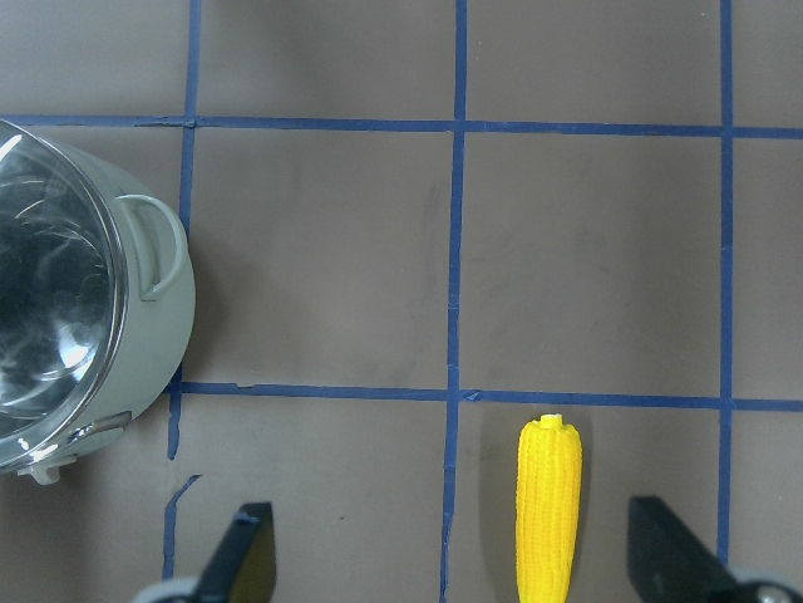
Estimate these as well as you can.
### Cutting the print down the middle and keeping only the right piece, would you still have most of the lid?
no

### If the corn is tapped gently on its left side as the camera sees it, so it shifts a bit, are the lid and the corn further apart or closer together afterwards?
further apart

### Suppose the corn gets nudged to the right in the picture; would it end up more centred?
no

